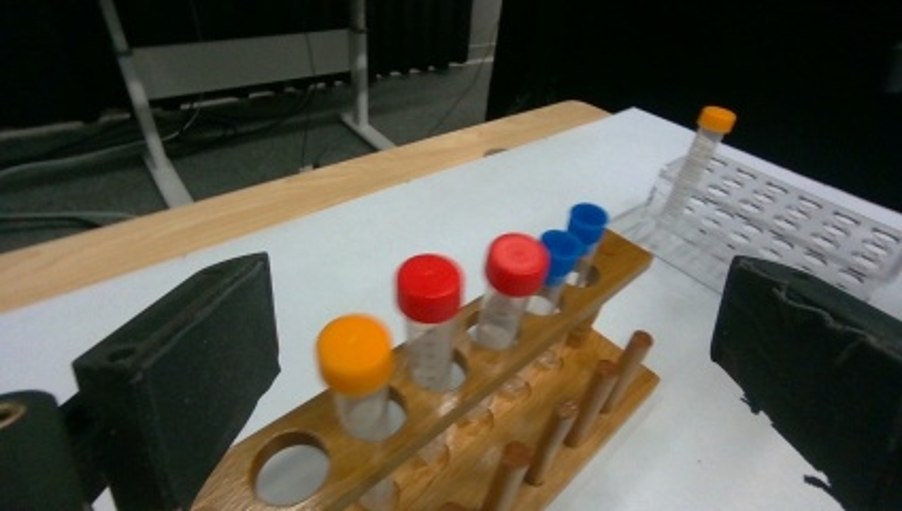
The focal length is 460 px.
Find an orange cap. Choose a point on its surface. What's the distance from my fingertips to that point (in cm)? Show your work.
Where the fingertips would meet: pixel (490, 286), depth ≈ 11.4 cm
Orange cap: pixel (356, 337), depth ≈ 12.9 cm
Forward = object depth - fingertip depth = 12.9 - 11.4 = 1.5 cm
Right of the fingertips ≈ -3.6 cm
Down from the fingertips ≈ 1.5 cm
Total distance = √(forward² + right² + down²) = √(1.5² + (-3.6)² + 1.5²) = 4.2 cm
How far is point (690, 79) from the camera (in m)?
1.068
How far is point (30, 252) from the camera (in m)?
0.345
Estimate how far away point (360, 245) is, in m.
0.359
